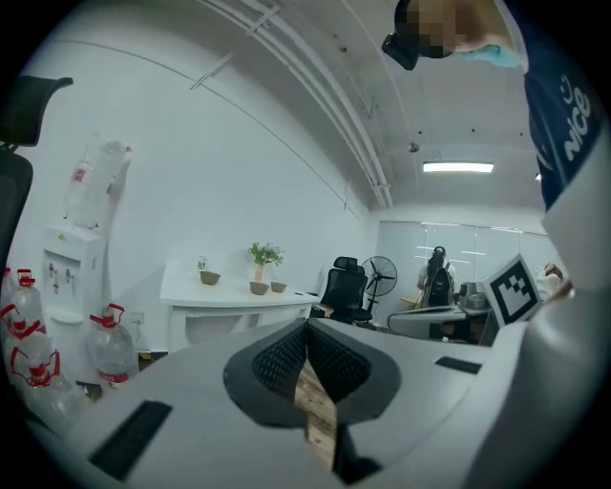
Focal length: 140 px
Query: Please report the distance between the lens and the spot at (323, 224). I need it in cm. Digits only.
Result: 200.0
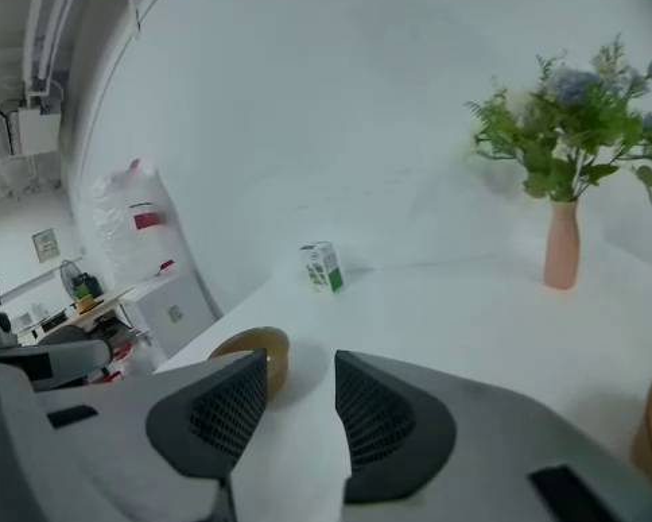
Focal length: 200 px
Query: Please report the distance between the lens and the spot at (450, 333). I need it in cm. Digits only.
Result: 24.4
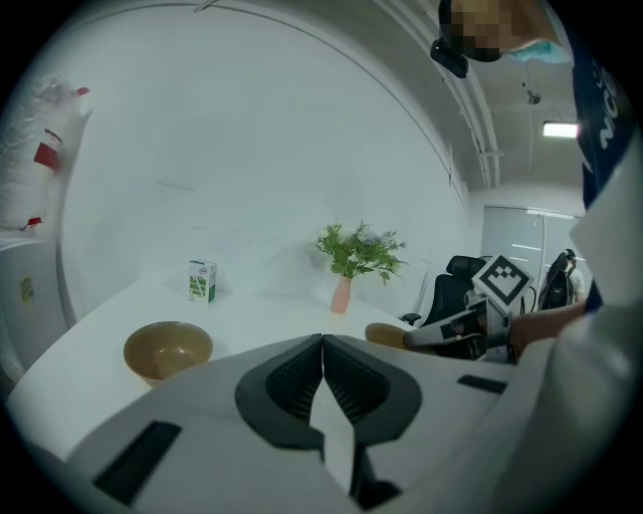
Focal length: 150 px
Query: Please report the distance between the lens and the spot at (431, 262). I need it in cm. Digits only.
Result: 124.7
